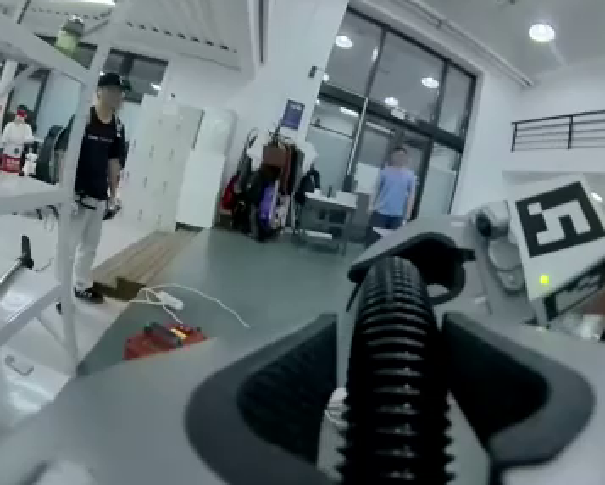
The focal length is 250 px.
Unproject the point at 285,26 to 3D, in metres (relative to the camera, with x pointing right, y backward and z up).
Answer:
(-0.558, -3.538, 3.620)

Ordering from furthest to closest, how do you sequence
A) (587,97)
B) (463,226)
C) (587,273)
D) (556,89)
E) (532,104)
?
(532,104) > (556,89) > (587,97) > (463,226) > (587,273)

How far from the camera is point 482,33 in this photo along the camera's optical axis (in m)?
3.336

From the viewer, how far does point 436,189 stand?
496.7 cm

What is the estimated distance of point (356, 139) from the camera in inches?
177.06

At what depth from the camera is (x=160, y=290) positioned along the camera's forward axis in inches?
74.70

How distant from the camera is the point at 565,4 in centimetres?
157.0

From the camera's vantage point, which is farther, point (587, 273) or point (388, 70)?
point (388, 70)

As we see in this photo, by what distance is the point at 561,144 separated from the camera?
10.407ft

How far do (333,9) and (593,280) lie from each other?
540.5 centimetres

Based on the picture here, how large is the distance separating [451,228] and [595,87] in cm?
655.9

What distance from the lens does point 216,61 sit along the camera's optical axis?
363.4 centimetres

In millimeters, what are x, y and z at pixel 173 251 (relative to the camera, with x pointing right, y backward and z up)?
(-1439, -2946, -137)

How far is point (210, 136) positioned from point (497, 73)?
21.092ft

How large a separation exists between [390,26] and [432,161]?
3164 mm

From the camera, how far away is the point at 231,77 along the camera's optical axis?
3753mm

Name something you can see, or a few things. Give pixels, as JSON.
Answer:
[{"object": "person", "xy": [100, 161]}, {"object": "hose", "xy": [394, 416]}]

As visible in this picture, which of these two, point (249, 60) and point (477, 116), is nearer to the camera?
point (249, 60)
